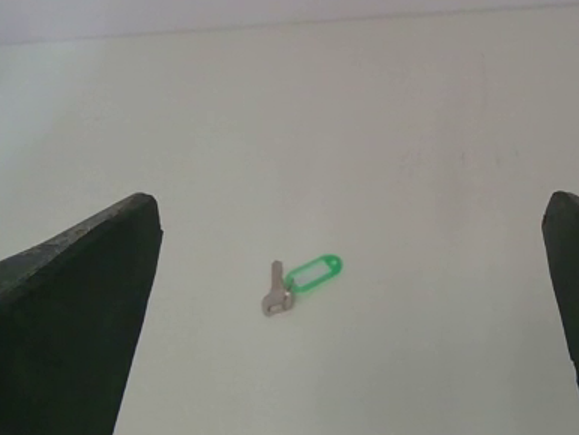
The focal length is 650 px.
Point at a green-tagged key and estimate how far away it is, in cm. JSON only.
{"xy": [311, 275], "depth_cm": 51.3}
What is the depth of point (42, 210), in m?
0.616
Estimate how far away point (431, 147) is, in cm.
61.0
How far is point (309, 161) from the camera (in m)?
0.618
